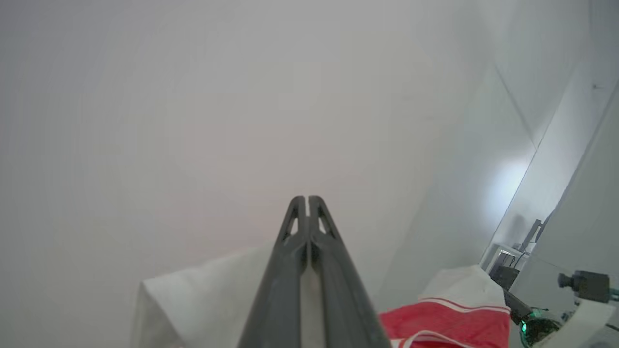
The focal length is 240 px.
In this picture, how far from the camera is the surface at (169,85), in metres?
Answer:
0.25 metres.
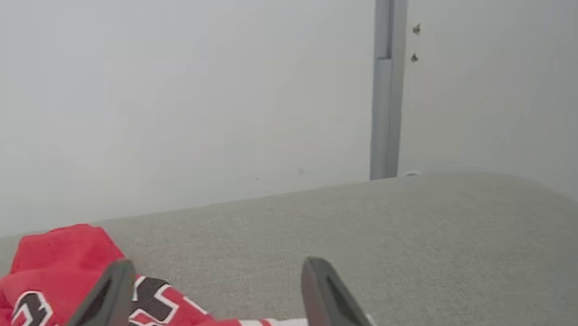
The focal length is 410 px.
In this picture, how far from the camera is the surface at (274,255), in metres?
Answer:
0.33 metres.
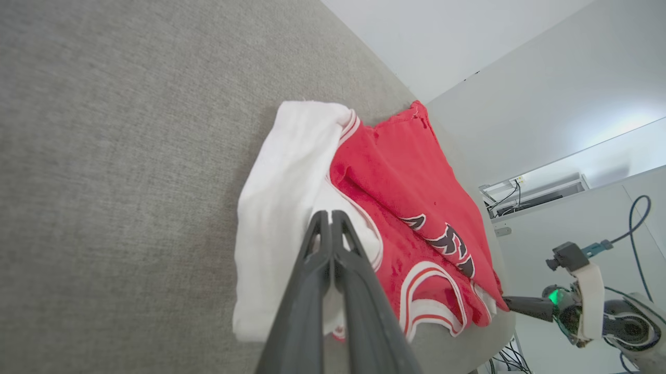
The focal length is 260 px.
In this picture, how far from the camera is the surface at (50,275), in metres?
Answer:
0.09 metres.
